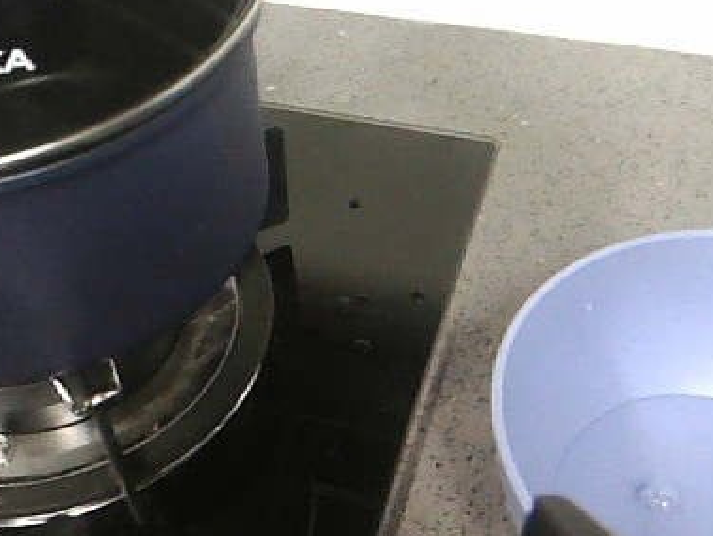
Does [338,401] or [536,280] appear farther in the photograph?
[536,280]

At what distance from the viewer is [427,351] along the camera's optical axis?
35.5cm

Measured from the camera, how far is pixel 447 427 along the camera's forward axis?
1.103 feet

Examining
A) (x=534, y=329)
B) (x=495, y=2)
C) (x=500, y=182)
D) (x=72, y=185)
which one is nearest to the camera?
(x=72, y=185)

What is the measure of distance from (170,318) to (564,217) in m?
0.206

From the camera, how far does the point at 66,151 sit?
21.3cm

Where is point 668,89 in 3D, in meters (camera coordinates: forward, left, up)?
(0.476, -0.155, 0.088)

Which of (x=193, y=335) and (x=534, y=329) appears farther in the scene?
(x=193, y=335)

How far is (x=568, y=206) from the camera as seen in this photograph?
16.53 inches

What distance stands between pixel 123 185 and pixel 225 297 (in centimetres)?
13.5

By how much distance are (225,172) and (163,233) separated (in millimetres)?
28

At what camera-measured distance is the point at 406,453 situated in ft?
1.073

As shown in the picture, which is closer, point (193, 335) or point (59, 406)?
point (59, 406)

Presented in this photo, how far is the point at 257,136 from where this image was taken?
0.289m

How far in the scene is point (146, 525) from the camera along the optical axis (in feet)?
0.985

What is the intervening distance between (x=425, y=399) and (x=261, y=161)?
0.111 m

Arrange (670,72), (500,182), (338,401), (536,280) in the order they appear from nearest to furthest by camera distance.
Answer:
1. (338,401)
2. (536,280)
3. (500,182)
4. (670,72)

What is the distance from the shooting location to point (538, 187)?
16.93 inches

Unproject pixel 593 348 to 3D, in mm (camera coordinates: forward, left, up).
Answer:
(309, -78, -27)

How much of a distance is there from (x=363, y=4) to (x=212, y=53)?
12.86 inches

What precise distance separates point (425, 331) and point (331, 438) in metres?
0.062

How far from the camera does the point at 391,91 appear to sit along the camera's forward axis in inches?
19.10

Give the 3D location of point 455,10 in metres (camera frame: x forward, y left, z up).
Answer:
(0.538, -0.056, 0.145)
